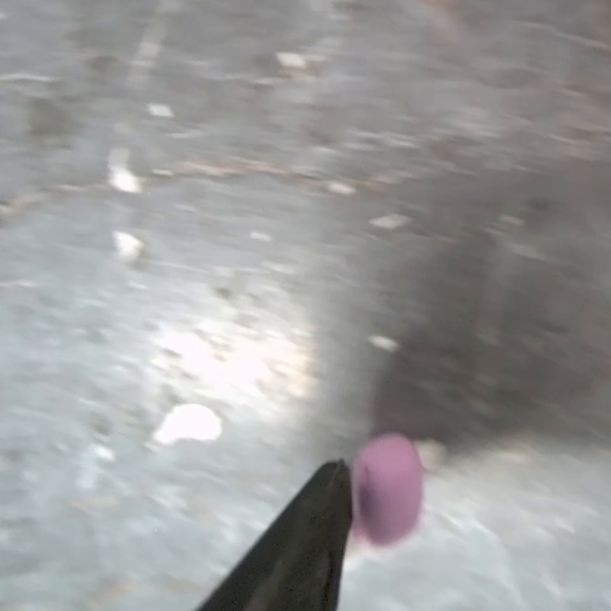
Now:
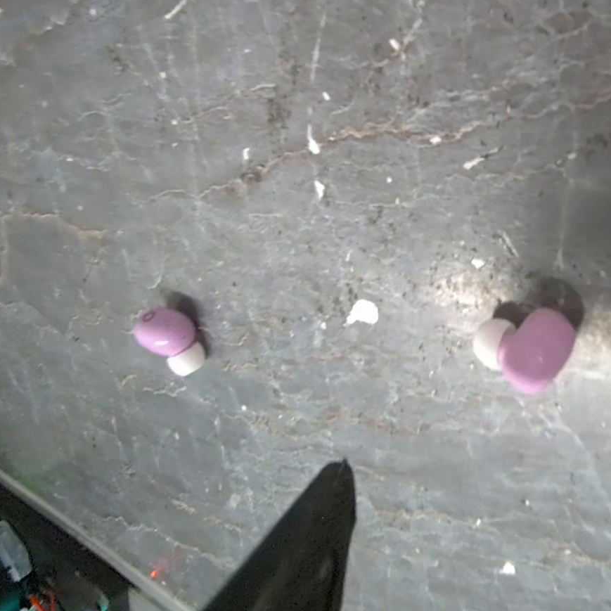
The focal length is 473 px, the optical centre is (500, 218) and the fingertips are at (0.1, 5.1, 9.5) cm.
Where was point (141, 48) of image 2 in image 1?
out of view
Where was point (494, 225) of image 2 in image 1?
[411, 296]
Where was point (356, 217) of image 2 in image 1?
[192, 287]
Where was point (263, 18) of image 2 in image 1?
out of view
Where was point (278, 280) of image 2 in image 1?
[11, 390]
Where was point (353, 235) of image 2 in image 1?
[185, 312]
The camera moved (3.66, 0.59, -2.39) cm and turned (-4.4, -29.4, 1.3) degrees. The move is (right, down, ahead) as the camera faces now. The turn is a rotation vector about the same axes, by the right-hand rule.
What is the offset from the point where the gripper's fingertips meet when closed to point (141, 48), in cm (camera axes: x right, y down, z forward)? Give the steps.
Same point in image 1: out of view, so can't triangulate
Depth ~ 16.0 cm
Right of the camera ~ -12.1 cm
Down from the camera ~ -5.4 cm
Offset = (right, down, depth) - fingertips = (-12.1, -5.4, 16.0) - (0.1, 5.1, 9.5) = (-12.2, -10.5, 6.5) cm
Between the fingers? no
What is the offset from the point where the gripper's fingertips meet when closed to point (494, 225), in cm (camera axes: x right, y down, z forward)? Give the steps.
Same point in image 1: (411, 296)
Lens distortion: small
Corrected for the turn = (411, 296) rotated by (4.4, 29.4, -1.3) degrees = (662, 260)
Disparity in x = 662 - 494 = 168 px
Pixels from centre = 662 - 500 = 162 px
Depth = (focal length * move right - pixels from centre * move ahead) / disparity = (473 * 3.66 - 162 * (-2.39)) / 168 = (1731.18 - (-387.18)) / 168 = 2118.36 / 168 = 12.6 cm
Right of the camera = (x - centre x) * depth / focal length = (494 - 500) * 12.6 / 473 = -0.2 cm
Down from the camera = (y - centre y) * depth / focal length = (225 - 218) * 12.6 / 473 = 0.2 cm
Offset = (right, down, depth) - fingertips = (-0.2, 0.2, 12.6) - (0.1, 5.1, 9.5) = (-0.3, -4.9, 3.1) cm
Between the fingers? no
